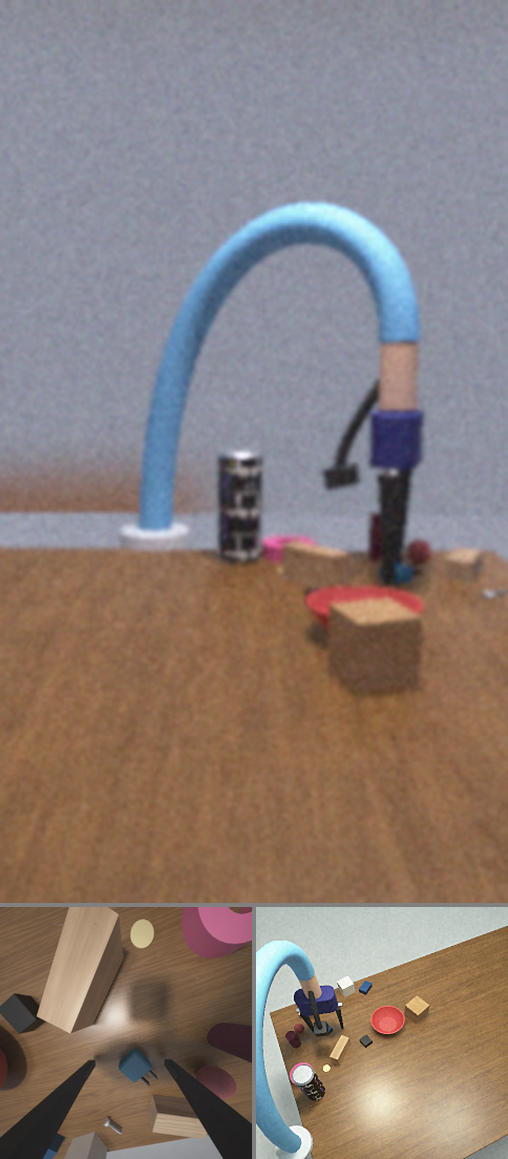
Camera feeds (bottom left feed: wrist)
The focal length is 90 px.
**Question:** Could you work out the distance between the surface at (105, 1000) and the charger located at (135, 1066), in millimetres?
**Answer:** 79 mm.

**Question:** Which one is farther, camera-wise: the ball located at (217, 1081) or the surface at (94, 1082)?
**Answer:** The surface at (94, 1082).

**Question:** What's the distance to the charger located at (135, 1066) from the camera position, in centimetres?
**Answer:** 9.5 cm.

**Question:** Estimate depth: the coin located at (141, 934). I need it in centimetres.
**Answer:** 8.1 cm.

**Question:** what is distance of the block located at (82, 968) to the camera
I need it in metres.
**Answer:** 0.055 m.

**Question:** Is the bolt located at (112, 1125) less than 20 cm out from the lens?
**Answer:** Yes.

